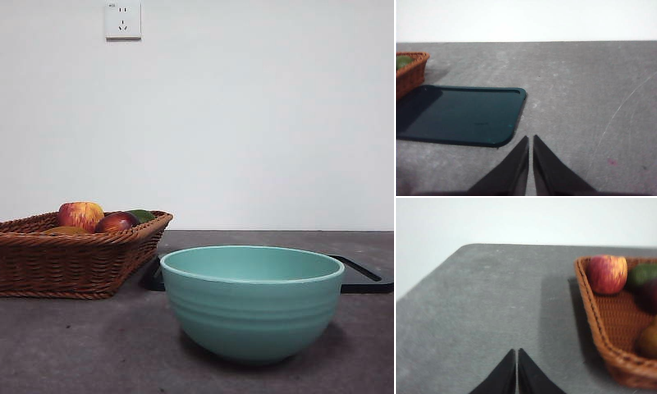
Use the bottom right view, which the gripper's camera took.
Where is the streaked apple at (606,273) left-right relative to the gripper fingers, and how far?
6.1 inches right
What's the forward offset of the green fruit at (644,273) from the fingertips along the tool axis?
10.1 inches
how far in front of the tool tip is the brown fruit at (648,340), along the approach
4.4 inches
